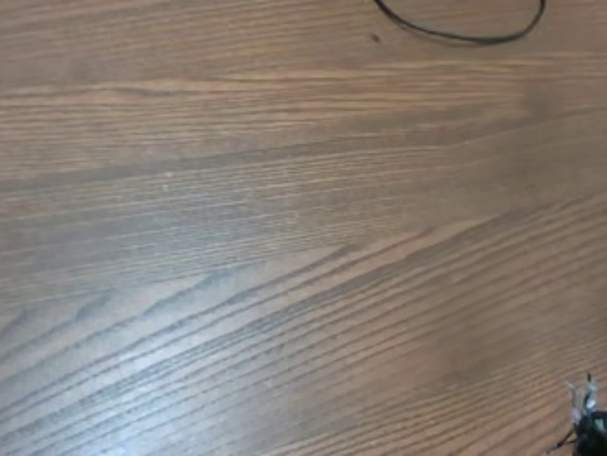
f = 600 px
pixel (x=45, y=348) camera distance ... 352 mm
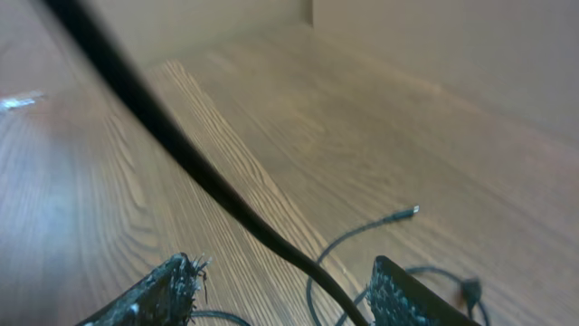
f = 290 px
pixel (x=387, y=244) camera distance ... 316 mm
